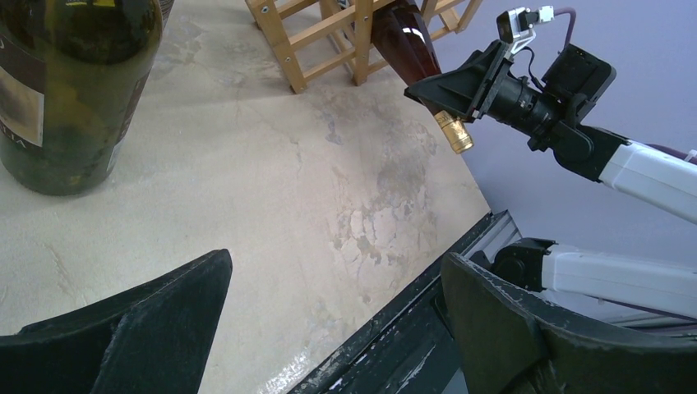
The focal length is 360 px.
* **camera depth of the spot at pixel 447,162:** 742 mm
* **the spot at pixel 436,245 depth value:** 607 mm
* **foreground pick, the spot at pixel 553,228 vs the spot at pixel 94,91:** the spot at pixel 94,91
